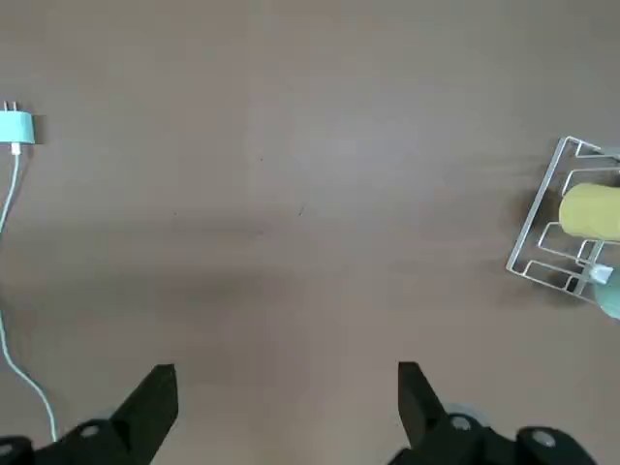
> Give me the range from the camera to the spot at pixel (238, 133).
around 22.2 inches
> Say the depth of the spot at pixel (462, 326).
around 24.5 inches
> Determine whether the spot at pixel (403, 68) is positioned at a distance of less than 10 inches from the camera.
no
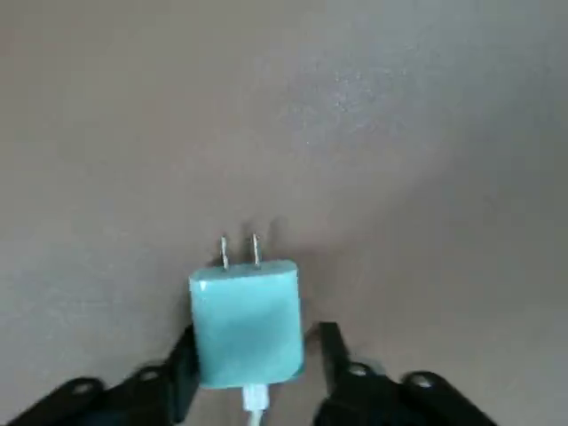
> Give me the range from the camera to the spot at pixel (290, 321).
around 5.1 inches
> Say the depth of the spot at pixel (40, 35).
around 5.7 inches
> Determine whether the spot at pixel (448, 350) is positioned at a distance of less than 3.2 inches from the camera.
no
